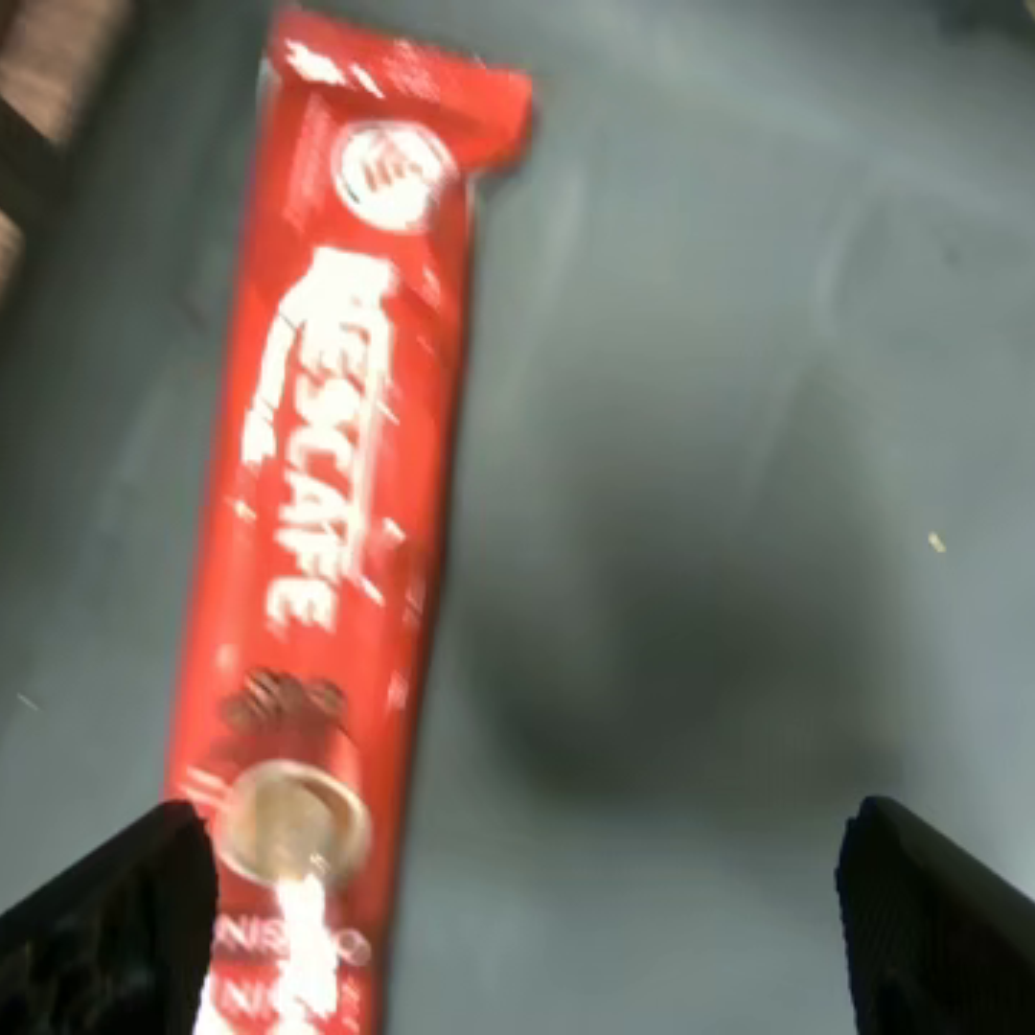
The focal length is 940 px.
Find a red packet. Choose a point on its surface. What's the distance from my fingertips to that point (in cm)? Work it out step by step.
Where the fingertips would meet: pixel (524, 850), depth ≈ 9.5 cm
Red packet: pixel (395, 116), depth ≈ 12.2 cm
Ahead = object depth − fingertip depth = 12.2 − 9.5 = 2.7 cm
Right of the fingertips ≈ -1.7 cm
Down from the fingertips ≈ -8.7 cm
Distance = √(ahead² + right² + down²) = √(2.7² + (-1.7)² + (-8.7)²) = 9.3 cm
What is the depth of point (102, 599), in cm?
12.3
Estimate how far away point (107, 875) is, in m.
0.07
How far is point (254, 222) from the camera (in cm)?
11.9
